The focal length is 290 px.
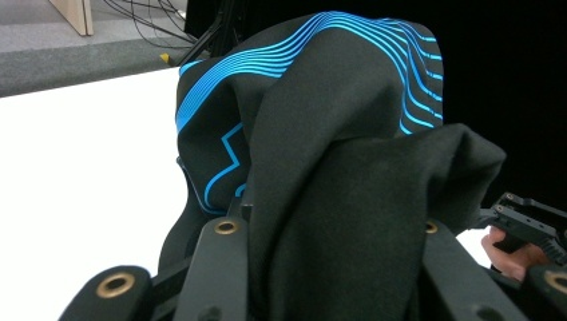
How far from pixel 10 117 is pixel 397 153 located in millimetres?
440

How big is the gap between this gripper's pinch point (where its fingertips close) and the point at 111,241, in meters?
0.262

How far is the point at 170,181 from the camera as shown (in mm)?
355

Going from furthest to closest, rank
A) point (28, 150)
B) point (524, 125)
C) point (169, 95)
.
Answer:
point (524, 125) > point (169, 95) > point (28, 150)

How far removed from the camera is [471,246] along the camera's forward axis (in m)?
0.486

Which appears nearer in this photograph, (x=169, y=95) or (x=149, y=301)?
(x=149, y=301)

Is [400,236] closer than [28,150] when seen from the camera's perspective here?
Yes

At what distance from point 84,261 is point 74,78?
1.538 m

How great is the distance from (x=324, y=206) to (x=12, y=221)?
0.332 metres

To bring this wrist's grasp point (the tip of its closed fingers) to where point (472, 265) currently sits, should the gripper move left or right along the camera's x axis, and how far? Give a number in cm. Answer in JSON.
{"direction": "right", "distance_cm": 3.2}

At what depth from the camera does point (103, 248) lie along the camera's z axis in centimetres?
28.1

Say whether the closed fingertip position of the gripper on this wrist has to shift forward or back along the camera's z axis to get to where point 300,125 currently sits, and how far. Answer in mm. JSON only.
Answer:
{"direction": "back", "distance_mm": 36}

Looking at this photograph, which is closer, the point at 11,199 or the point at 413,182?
the point at 413,182

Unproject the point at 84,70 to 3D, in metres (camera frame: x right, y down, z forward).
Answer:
(-1.009, -0.460, 1.462)

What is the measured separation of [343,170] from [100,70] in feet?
5.951

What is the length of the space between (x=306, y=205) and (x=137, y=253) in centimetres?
27.7

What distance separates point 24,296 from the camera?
23.8cm

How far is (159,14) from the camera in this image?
1870 mm

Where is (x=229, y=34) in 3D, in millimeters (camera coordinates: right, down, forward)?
(-257, -601, 1372)

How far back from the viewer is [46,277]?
0.823 ft

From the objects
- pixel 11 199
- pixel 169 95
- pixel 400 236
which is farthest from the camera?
pixel 169 95

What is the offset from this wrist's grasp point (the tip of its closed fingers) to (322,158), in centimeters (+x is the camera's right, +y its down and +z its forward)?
(0.1, -0.8, -3.6)

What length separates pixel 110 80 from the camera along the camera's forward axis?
43.3 centimetres

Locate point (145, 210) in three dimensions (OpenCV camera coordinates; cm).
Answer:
(-15.3, 5.5, 32.0)

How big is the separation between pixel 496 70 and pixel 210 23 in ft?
3.967

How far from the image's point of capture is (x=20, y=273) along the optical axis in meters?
0.247

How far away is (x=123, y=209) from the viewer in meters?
0.313
